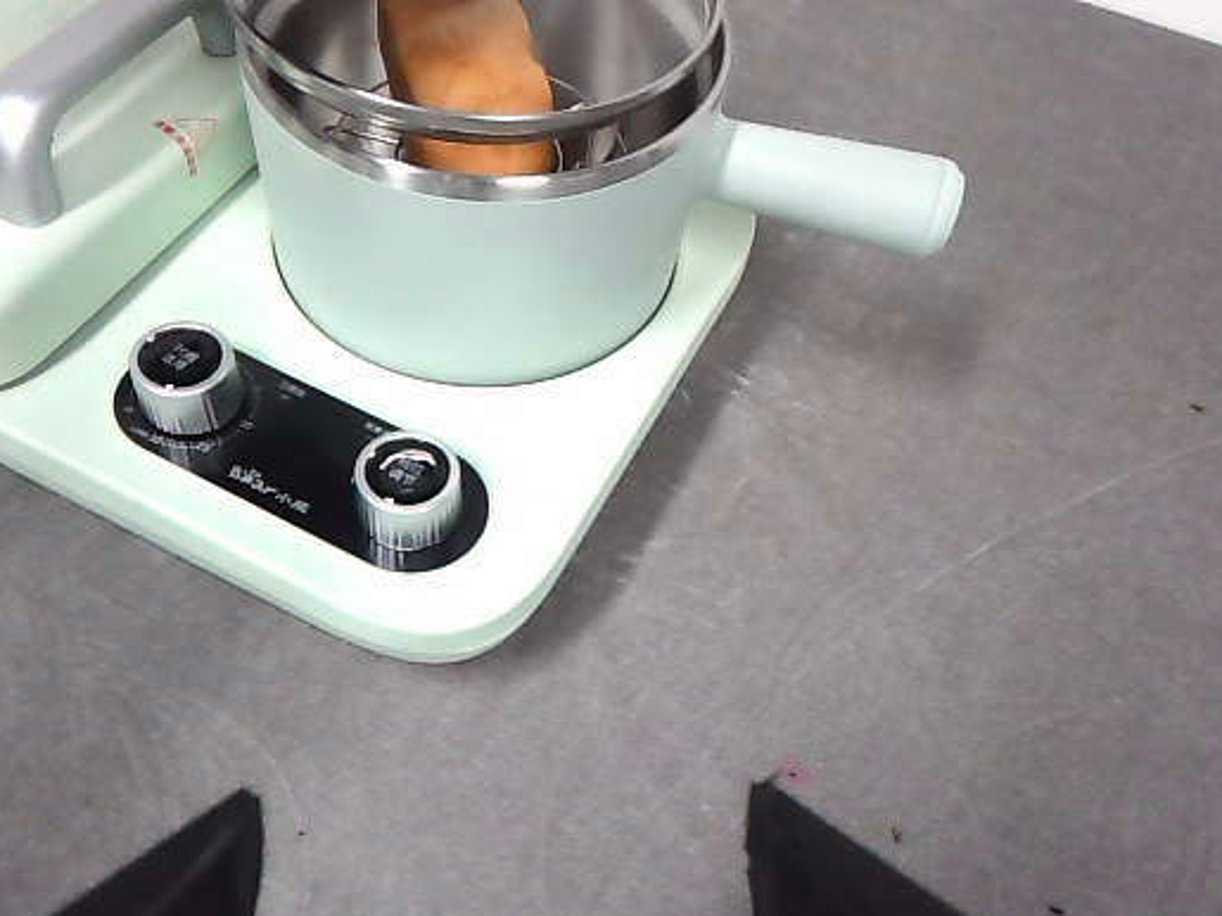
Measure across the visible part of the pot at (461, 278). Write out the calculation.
True size ≈ 22.2 cm
Edges: (266, 192), (962, 192)
Size in pixels = 962 - 266 = 696 px
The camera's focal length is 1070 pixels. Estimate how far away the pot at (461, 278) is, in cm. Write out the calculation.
Distance = focal length * true size / size in pixels = 1070 * 22.2 / 696 = 34.1 cm
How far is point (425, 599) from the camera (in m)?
0.325
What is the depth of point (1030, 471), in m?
0.436
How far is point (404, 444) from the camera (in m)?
0.334
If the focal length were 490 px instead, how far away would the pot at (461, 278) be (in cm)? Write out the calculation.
Distance = focal length * true size / size in pixels = 490 * 22.2 / 696 = 15.6 cm
